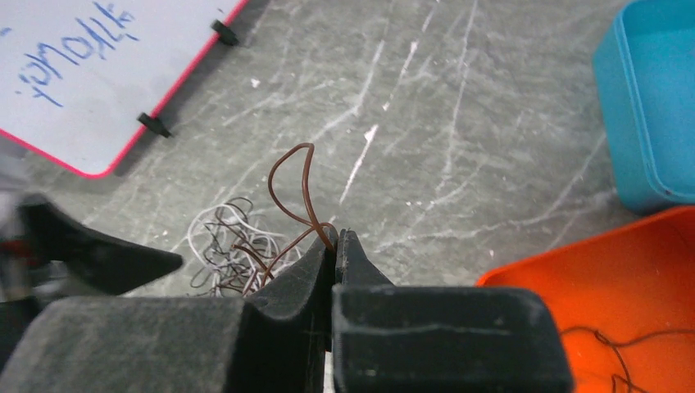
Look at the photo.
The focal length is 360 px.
**Question:** what is distance of the surface at (74, 88) to the camera
**Answer:** 417 mm.

**Question:** Tell me the distance from the viewpoint to the surface at (307, 372).
**Answer:** 61 mm.

**Question:** Please tell me the depth of the surface at (188, 176) as seen from the camera.
**Answer:** 452 mm.

**Question:** Order the surface at (84, 181) and the surface at (391, 159) by distance to the camera: which is closest?
**Answer:** The surface at (391, 159).

**Question:** What depth does the camera see the surface at (669, 277) at?
**Answer:** 295 mm.

